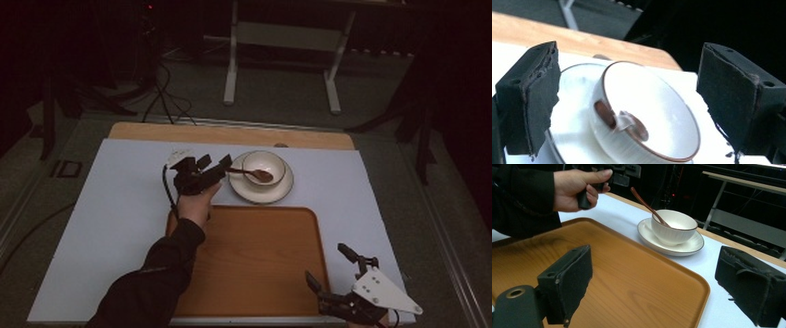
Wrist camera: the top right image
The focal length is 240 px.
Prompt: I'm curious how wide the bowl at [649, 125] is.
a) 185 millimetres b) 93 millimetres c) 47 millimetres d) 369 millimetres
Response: b)

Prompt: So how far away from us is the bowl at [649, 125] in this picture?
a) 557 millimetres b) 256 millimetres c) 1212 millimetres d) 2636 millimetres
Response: b)

